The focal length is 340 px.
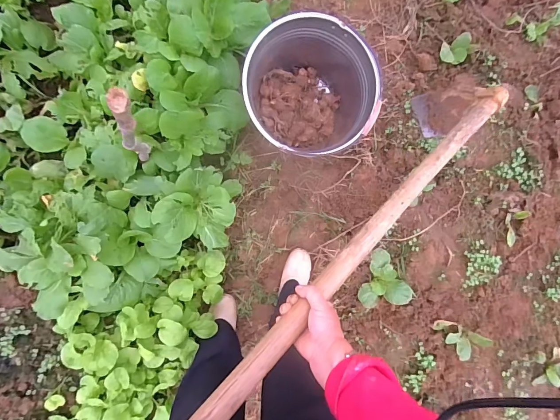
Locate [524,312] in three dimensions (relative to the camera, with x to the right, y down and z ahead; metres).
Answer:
(0.841, 0.352, 1.105)

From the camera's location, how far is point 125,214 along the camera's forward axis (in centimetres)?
92.6

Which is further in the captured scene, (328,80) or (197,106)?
(328,80)

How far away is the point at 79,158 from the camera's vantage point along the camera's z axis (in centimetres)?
90.4

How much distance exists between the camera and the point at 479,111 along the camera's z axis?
0.764 m

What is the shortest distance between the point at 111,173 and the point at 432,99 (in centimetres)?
86.9

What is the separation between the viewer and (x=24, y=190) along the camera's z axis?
0.904 m

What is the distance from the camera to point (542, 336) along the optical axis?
3.702ft

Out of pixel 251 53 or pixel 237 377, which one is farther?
pixel 251 53

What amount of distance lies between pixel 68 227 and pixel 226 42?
24.63 inches

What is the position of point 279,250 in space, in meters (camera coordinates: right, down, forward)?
(0.004, 0.134, 1.137)

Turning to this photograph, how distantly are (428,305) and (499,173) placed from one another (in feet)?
1.640

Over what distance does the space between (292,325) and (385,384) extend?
148 mm

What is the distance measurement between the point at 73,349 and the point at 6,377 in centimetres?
21.5

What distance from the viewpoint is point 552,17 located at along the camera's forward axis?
3.443 ft

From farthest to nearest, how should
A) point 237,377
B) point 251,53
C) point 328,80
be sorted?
point 328,80 > point 251,53 > point 237,377

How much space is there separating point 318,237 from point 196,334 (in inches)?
18.60

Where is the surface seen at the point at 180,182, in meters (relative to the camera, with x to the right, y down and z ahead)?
(-0.253, -0.070, 0.925)

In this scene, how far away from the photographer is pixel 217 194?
962 millimetres

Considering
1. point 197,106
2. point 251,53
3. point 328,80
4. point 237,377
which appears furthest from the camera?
point 328,80

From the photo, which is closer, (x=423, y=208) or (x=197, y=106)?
(x=197, y=106)

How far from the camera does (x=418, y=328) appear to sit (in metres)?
1.087

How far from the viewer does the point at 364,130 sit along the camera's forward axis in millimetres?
853
